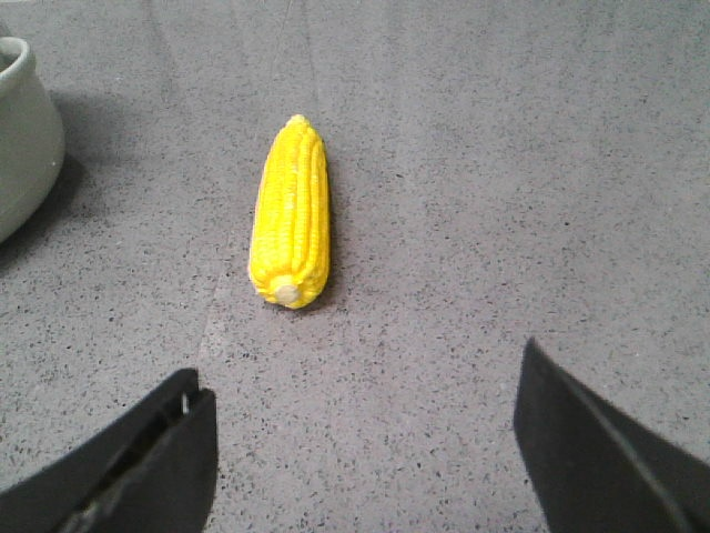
- In gripper-forward terms, how far away is the bright yellow corn cob at <290, 255> from the tips? Roughly is fine.
- About 8 inches.
- Is the bright yellow corn cob at <290, 255> located on the left relative to the gripper in this image?
- Yes.
